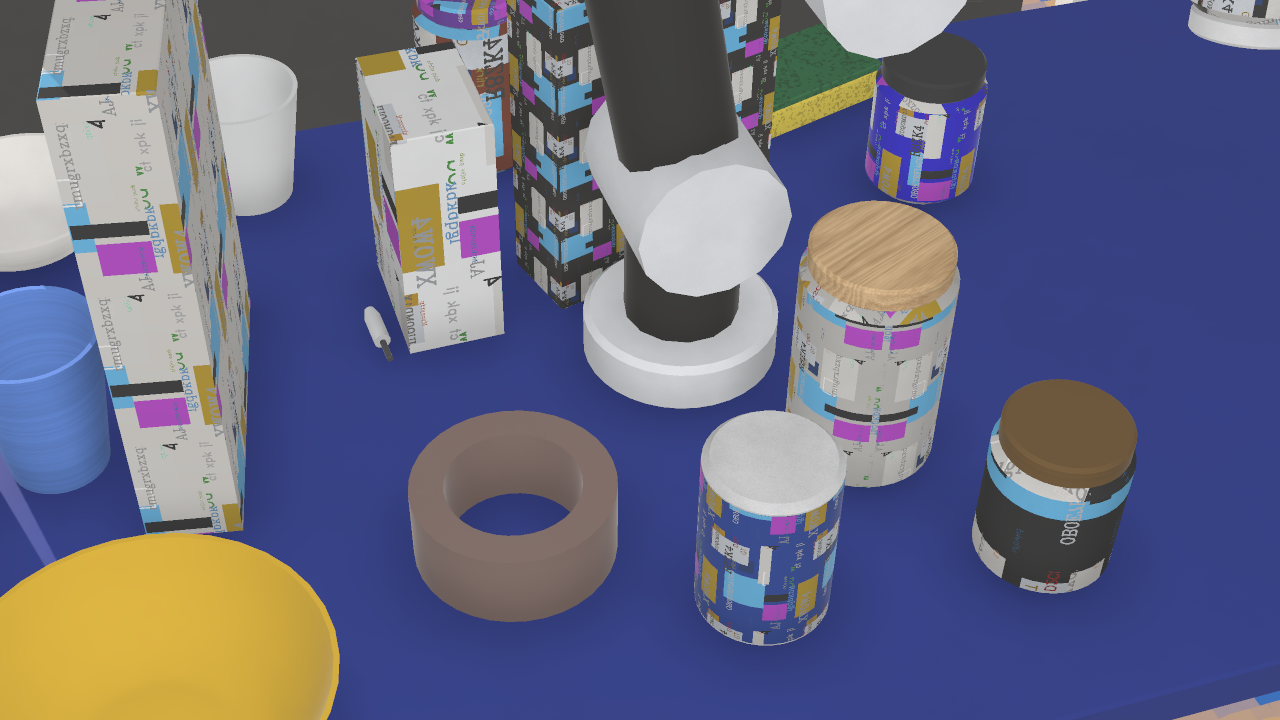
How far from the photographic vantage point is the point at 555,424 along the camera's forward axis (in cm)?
101.9

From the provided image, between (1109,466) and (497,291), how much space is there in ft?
1.29

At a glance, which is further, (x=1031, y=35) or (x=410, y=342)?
(x=1031, y=35)

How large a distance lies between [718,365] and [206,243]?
30.8 centimetres

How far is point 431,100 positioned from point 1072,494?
42.6 cm

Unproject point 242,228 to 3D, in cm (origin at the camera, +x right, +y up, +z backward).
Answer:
(-26.8, 8.9, -122.2)

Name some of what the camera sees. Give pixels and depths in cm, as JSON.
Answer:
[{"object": "can", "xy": [767, 526], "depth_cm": 89.8}]

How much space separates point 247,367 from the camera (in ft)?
3.66

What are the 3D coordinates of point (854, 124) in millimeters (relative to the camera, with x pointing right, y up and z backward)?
(157, 172, -1321)

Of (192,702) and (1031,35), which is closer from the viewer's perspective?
(192,702)

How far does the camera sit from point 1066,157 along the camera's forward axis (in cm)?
129.5

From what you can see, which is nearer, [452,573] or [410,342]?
[452,573]

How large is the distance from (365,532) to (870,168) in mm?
456

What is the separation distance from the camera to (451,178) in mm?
1052

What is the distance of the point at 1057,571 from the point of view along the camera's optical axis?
976 millimetres

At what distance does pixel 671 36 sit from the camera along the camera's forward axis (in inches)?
36.96

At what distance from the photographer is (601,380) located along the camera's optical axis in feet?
3.66

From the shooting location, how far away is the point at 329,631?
2.940 ft
